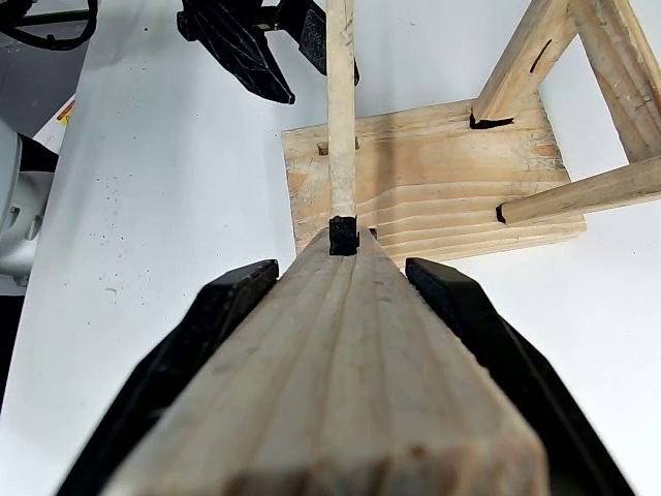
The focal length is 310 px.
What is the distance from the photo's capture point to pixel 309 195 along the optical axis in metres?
0.261

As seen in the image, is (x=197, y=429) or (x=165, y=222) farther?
(x=165, y=222)

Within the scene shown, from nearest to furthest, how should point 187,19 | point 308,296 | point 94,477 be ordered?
1. point 94,477
2. point 308,296
3. point 187,19

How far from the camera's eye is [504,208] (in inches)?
9.58

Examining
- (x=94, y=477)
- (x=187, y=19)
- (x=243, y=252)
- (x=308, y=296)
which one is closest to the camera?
(x=94, y=477)

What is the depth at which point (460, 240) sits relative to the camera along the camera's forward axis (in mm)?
249

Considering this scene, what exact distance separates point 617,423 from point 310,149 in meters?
0.328

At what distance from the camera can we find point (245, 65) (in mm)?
209

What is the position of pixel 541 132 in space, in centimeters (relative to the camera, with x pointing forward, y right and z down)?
(26.4, 17.2, -10.7)

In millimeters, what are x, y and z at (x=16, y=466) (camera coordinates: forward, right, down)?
(252, -267, 173)

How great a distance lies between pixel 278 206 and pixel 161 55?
226mm

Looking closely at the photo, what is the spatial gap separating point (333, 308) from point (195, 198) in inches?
10.74

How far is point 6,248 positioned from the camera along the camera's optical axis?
0.905ft

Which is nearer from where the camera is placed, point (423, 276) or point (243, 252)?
point (423, 276)

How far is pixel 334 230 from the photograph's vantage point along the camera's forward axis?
112 millimetres

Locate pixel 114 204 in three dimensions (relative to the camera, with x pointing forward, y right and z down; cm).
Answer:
(30.3, -21.5, -5.4)

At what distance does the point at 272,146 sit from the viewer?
308mm

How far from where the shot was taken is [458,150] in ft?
0.855

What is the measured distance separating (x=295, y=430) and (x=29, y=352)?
355mm

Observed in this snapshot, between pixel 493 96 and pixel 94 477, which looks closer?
pixel 94 477

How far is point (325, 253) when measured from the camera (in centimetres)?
11.3

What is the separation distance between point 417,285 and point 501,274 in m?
0.209

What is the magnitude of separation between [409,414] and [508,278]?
25.3cm
